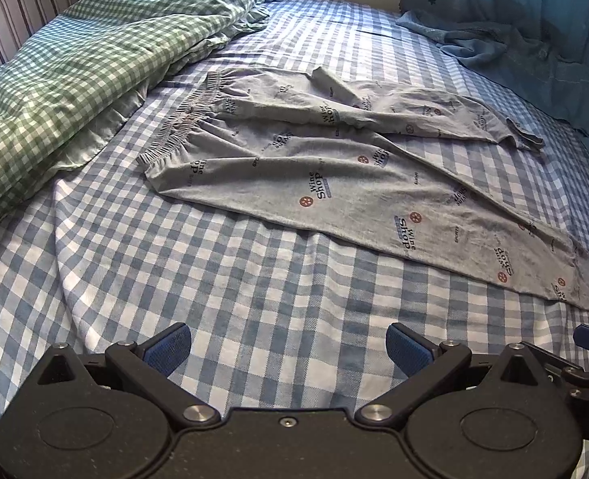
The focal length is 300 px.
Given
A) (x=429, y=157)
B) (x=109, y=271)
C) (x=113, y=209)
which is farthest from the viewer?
(x=429, y=157)

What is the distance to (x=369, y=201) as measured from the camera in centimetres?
38.6

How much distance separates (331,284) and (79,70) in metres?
0.559

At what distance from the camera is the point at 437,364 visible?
79 millimetres

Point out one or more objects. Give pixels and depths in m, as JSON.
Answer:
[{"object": "grey pants", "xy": [325, 176], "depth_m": 0.400}, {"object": "green checked pillow", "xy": [83, 63], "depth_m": 0.383}]

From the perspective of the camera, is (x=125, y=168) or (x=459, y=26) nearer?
(x=125, y=168)

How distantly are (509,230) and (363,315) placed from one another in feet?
0.957

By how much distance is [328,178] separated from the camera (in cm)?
39.9

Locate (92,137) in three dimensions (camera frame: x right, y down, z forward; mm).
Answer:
(-342, -179, 412)

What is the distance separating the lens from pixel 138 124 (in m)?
0.448

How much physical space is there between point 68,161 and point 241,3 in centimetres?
55.8

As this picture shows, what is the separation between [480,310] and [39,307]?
0.558 meters

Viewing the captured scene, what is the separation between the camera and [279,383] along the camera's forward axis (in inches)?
10.50

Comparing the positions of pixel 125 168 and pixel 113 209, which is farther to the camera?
pixel 125 168

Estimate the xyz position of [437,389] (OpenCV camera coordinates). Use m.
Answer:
(0.039, 0.040, 0.069)

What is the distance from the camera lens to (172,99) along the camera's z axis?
0.490 meters

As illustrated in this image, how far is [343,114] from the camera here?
0.438 meters

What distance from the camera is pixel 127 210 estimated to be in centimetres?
35.9
